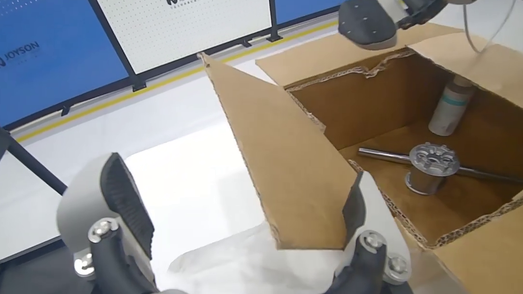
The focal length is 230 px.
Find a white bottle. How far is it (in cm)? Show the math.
Position in the image: (449, 111)
Opposite edges: (439, 100), (464, 113)
Apparent size = √((464 - 439)² + (113 - 100)²) = 28 px
Actual size ≈ 4.0 cm
Depth = focal length · actual size / apparent size = 230 · 4.0 / 28 = 32.9 cm
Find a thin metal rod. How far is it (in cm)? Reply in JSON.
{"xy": [482, 174], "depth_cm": 30.8}
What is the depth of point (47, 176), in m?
0.513
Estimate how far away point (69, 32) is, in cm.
176.0
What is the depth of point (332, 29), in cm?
219.7
